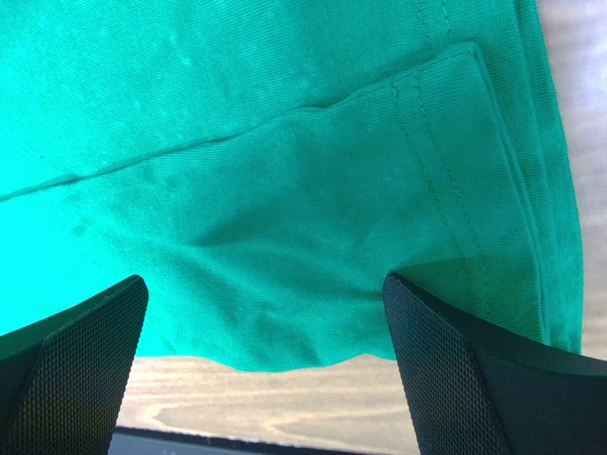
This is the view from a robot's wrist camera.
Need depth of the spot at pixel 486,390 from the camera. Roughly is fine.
8 centimetres.

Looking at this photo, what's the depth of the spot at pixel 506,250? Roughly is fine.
13 centimetres.

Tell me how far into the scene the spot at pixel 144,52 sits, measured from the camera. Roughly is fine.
13 centimetres.

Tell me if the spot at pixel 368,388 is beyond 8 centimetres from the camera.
Yes.

